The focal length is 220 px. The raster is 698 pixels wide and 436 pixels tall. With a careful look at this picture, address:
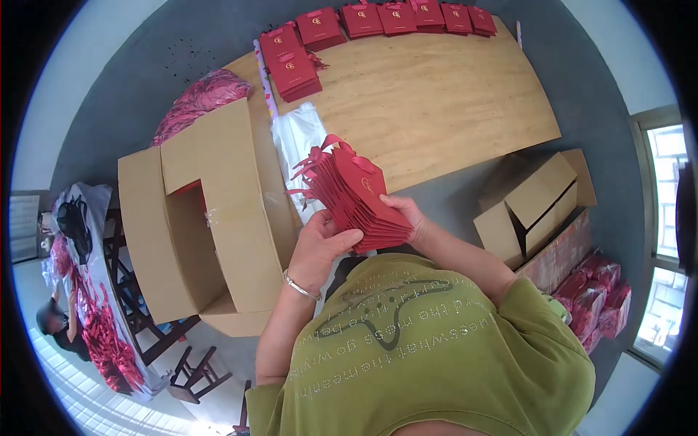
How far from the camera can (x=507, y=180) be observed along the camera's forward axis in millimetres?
1202

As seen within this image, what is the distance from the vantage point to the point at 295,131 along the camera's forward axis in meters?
0.718

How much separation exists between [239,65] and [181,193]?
2.152 ft

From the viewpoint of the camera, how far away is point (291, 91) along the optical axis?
2.176ft

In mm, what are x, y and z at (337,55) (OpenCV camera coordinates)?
(-66, -655, 706)

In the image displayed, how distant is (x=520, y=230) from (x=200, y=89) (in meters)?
1.482

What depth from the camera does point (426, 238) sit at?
0.393 m

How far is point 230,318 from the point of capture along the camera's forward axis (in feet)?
1.802

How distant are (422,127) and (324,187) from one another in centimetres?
58.5

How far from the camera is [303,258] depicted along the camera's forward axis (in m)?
0.274

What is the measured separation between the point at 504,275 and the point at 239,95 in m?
0.927

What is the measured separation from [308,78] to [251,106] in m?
0.246

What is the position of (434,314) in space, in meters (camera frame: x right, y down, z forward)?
(0.083, 0.097, 0.207)

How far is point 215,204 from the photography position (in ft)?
1.662

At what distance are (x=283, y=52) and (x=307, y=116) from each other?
0.283 meters

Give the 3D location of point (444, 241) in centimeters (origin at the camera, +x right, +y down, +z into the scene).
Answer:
(15.9, 3.6, 37.3)

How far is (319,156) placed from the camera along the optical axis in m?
0.350

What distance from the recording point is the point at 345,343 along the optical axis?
0.701ft
